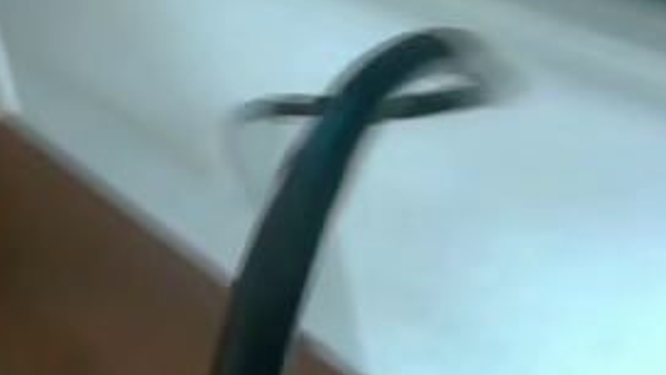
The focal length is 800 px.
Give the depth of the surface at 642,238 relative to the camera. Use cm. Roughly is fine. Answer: 45 cm
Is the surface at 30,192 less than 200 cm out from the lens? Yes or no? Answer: yes
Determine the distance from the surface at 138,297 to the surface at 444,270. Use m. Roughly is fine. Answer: 0.35 m
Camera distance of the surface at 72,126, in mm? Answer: 916 mm
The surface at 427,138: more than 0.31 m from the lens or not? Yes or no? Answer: yes
